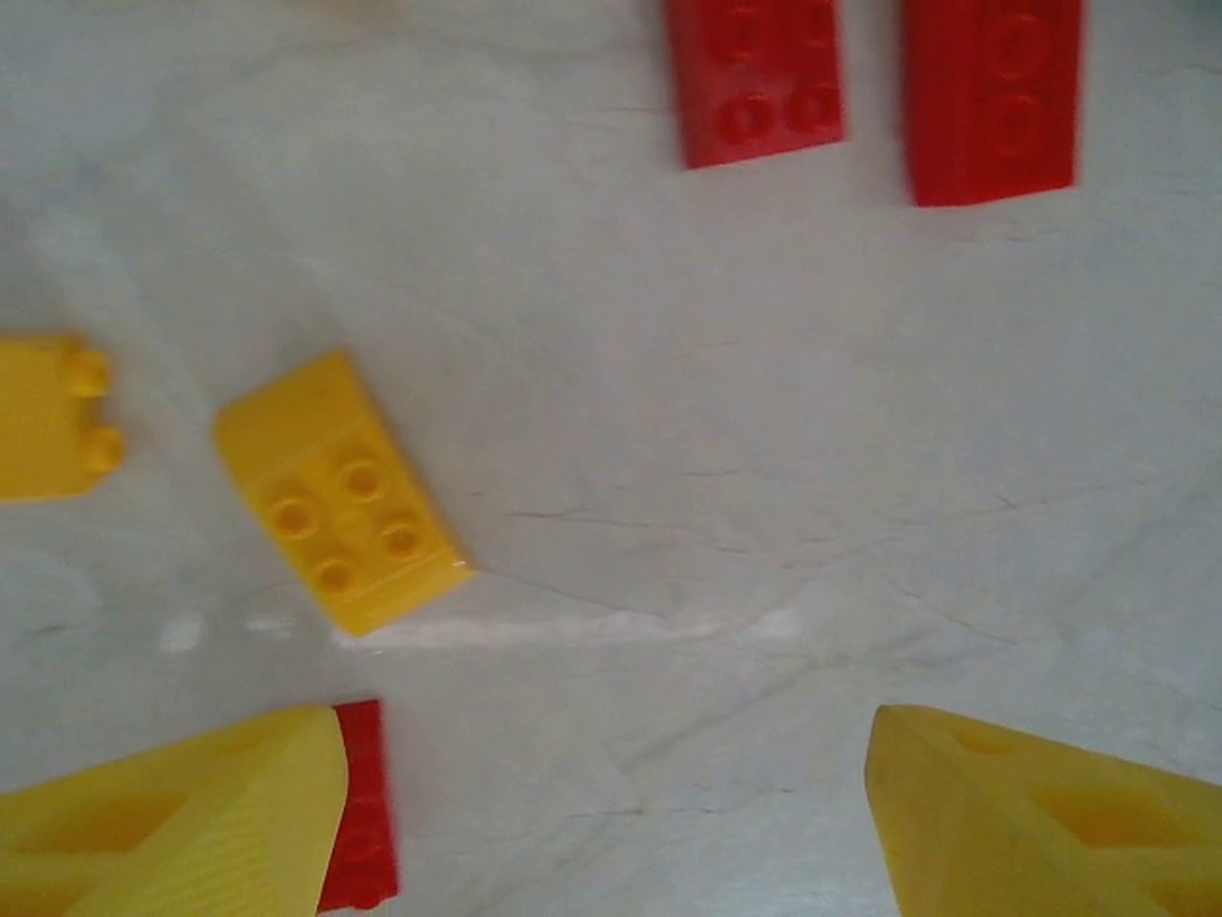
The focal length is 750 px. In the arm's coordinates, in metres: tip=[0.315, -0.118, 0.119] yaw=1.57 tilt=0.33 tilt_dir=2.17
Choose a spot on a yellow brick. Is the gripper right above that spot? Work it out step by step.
Yellow brick: at (340, 491)
Spot straight below the gripper: (491, 498)
Error right in the picture: about -0.034 m
Error up in the picture: about 0.011 m
Picture right, in the arm's axes = (cos(yaw), sin(yaw)) = (cos(1.57), sin(1.57)) = (0.001, 1.000)
Picture up, in the arm's axes = (-sin(yaw), cos(yaw)) = (-1.000, 0.001)
Move = error right * picture right + error up * picture up = -0.034 * (0.001, 1.000) + 0.011 * (-1.000, 0.001) = (-0.011, -0.034) m
Target = tip + move = (0.315, -0.118) + (-0.011, -0.034) = (0.304, -0.152) m
Length of the move = sqrt((-0.011)^2 + (-0.034)^2) = 0.036 m
Lined up (within 0.02 m)? 0.036 >= 0.02, so no
